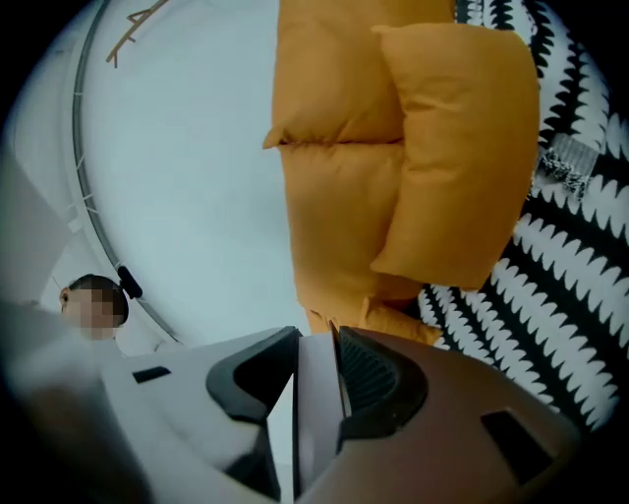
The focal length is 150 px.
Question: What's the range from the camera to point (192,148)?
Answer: 39.0 centimeters

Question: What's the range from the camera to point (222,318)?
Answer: 100.1 centimeters

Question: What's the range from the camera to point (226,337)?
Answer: 120.1 centimeters

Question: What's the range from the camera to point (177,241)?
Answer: 63.4 centimeters

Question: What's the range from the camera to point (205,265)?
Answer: 70.9 centimeters

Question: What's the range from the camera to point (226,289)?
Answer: 79.6 centimeters

